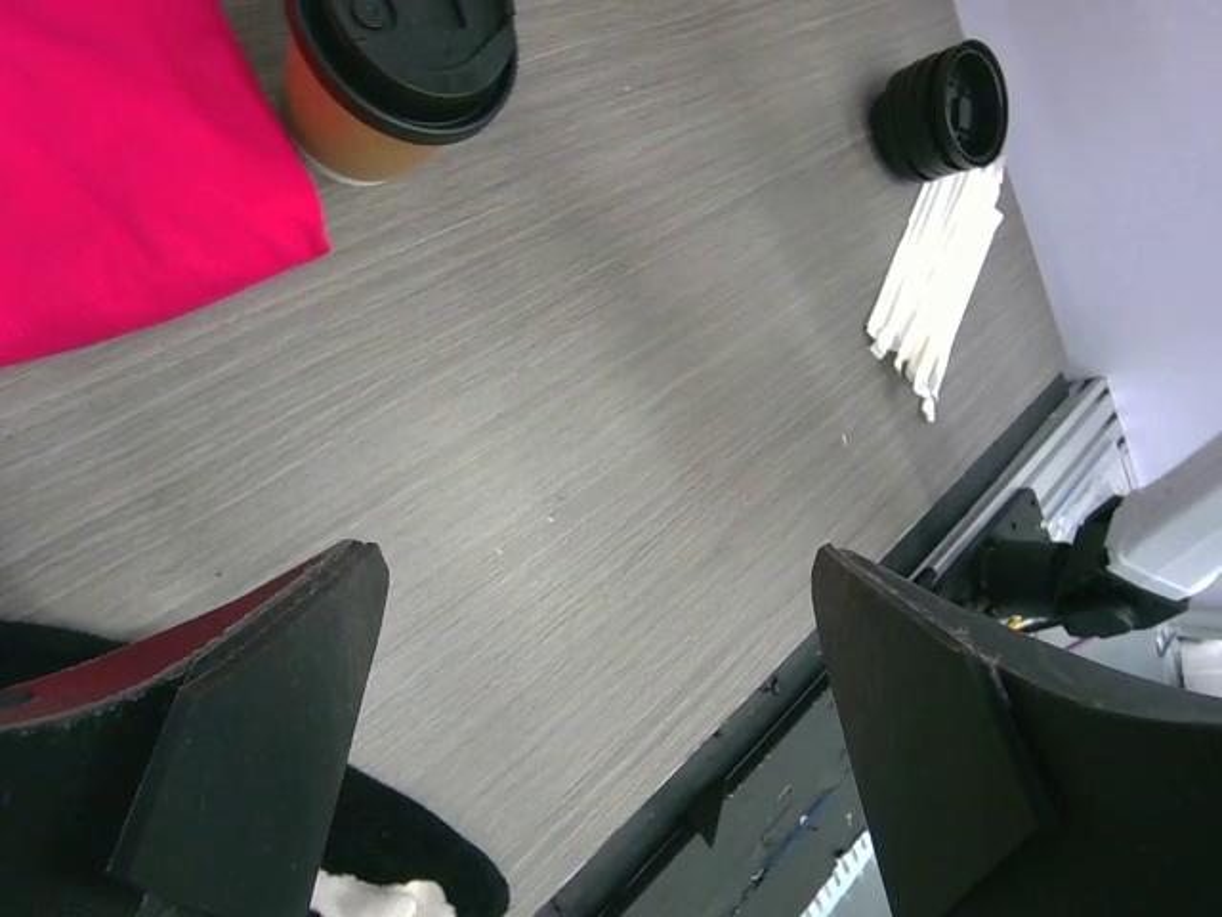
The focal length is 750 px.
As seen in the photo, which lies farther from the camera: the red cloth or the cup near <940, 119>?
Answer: The cup.
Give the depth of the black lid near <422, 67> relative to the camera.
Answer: 27.2 centimetres.
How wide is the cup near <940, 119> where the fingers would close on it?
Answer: 10.3 centimetres.
